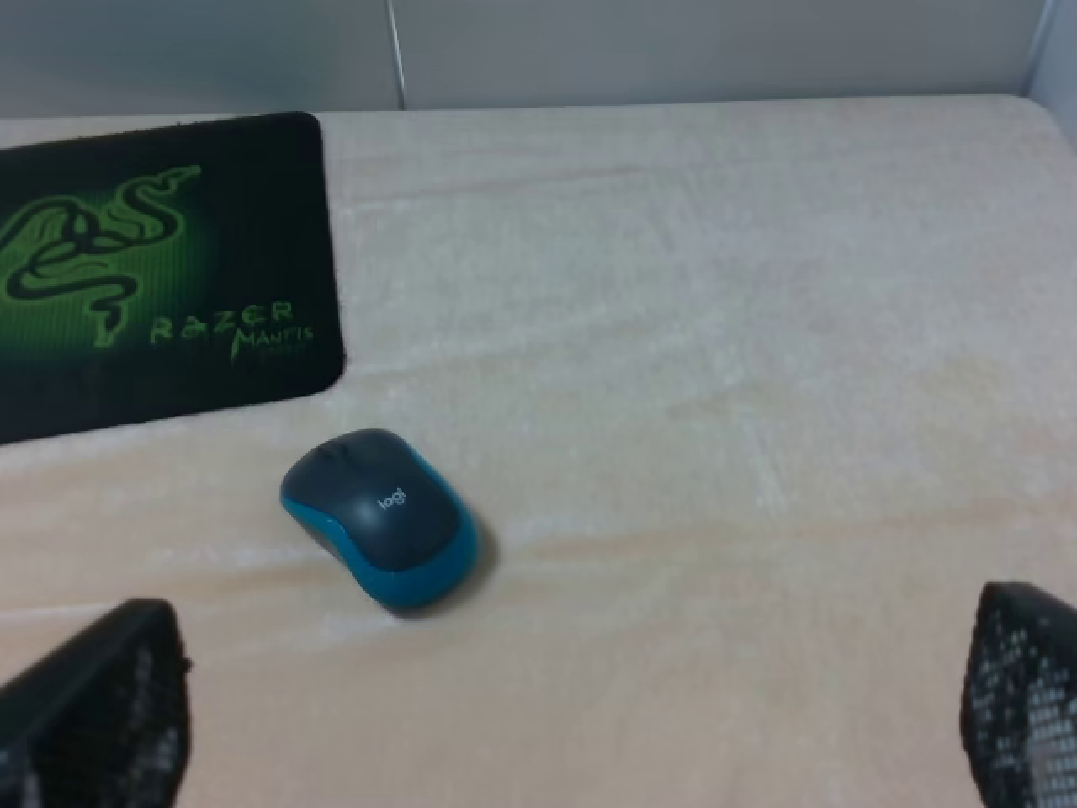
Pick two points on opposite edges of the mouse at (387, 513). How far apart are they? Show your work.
Actual size: about 5.2 cm
Endpoints: (340, 560), (433, 468)
Size in the image = sqrt((433 - 340)^2 + (560 - 468)^2) = 131 px
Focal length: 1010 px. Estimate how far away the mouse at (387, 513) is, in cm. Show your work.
Depth = focal length * actual size / size in the image = 1010 * 5.2 / 131 = 40.1 cm
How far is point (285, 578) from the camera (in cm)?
42.0
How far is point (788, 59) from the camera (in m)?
0.64
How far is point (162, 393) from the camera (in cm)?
49.2
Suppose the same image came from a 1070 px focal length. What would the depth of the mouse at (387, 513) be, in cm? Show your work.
Depth = focal length * actual size / size in the image = 1070 * 5.2 / 131 = 42.5 cm
